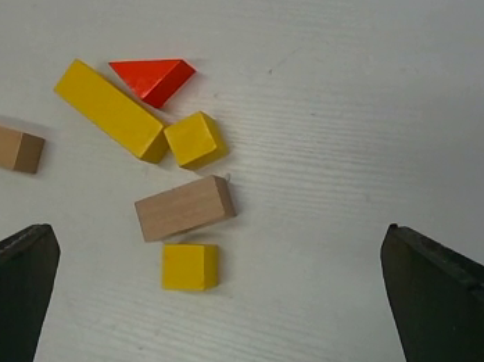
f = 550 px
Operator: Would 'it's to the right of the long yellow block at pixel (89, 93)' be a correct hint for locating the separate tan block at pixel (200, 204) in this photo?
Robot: yes
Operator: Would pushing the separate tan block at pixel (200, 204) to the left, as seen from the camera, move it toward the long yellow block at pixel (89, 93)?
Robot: yes
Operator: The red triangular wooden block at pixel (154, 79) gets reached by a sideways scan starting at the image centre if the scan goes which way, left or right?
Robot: left
